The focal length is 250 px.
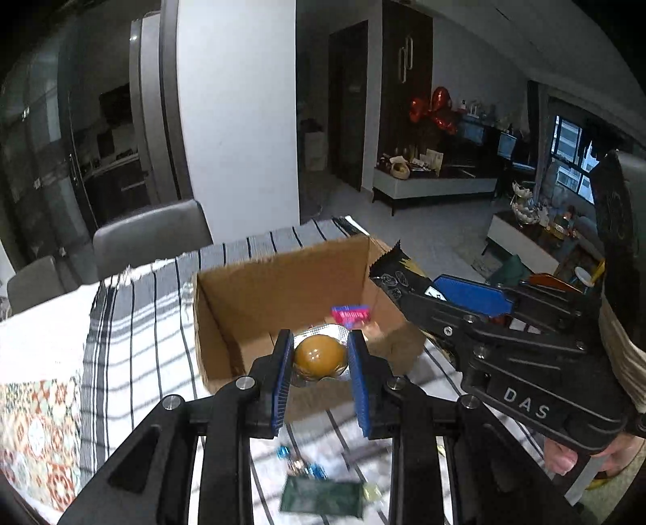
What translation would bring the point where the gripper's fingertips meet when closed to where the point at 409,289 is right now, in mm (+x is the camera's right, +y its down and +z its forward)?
(57, -26, 21)

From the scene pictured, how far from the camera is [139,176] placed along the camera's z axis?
228.7cm

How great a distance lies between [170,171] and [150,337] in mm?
1113

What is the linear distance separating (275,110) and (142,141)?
0.820m

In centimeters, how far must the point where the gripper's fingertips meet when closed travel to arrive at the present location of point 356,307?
25.8

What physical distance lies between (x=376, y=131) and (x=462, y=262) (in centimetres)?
152.2

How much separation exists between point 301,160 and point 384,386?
11.777 ft

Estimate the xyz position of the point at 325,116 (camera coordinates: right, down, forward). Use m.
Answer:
(0.079, -2.239, 2.996)

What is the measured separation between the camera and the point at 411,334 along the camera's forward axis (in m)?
0.225

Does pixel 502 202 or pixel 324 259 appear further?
pixel 502 202

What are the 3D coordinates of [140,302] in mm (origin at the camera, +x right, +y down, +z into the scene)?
(-386, 59, 432)

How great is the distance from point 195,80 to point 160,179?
0.619 metres

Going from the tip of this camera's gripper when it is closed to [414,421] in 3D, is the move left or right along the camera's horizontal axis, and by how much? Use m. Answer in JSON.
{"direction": "right", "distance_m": 0.028}

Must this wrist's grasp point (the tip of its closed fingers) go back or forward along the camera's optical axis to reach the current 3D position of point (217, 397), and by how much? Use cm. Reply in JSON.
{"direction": "back", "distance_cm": 6.2}

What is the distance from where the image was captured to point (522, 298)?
12.1cm

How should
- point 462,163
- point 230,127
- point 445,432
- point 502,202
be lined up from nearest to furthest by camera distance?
point 445,432
point 230,127
point 462,163
point 502,202

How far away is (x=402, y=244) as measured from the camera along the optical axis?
1930 mm

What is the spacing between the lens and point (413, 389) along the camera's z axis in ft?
0.244

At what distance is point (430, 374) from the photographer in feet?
1.062

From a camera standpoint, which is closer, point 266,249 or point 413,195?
point 266,249

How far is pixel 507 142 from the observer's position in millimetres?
2481

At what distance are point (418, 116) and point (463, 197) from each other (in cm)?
133.0

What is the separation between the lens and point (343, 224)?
0.658 meters

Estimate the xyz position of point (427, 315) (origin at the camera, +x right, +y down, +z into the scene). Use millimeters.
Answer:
(57, 21, 123)

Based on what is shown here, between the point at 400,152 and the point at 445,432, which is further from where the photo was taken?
the point at 400,152

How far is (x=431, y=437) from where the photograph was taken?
0.053 metres

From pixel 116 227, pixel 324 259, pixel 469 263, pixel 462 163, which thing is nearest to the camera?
pixel 324 259
